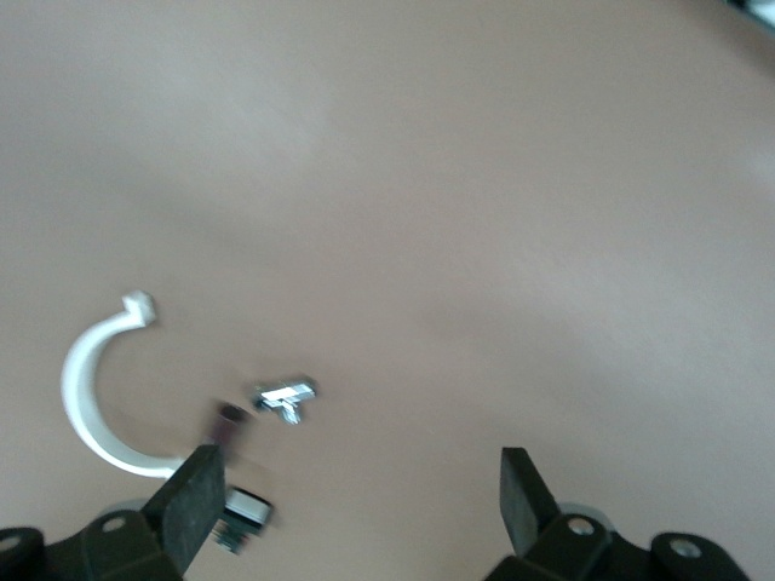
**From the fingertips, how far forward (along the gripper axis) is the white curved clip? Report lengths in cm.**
Something like 28.8 cm.

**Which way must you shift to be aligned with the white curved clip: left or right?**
I'm going with left.

